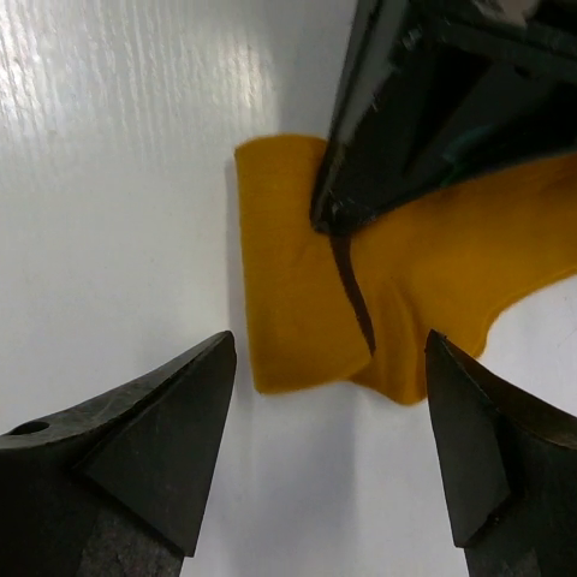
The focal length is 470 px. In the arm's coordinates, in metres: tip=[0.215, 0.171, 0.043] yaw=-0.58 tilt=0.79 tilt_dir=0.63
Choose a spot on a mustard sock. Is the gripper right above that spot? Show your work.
Mustard sock: pixel (446, 261)
Going straight down, the gripper lands at: (320, 337)
Offset right in the image ≈ 0.059 m
Offset up in the image ≈ 0.022 m
Image right, in the arm's axes = (cos(yaw), sin(yaw)) = (cos(-0.58), sin(-0.58)) = (0.836, -0.548)
Image up, in the arm's axes = (-sin(yaw), cos(yaw)) = (0.548, 0.836)
Move = offset right * image right + offset up * image up = 0.059 * (0.836, -0.548) + 0.022 * (0.548, 0.836) = (0.061, -0.014) m
New position = tip + move = (0.215, 0.171) + (0.061, -0.014) = (0.276, 0.157) m
Distance to move = sqrt(0.061^2 + (-0.014)^2) = 0.063 m
Lined up (within 0.02 m)? 0.063 >= 0.02, so no
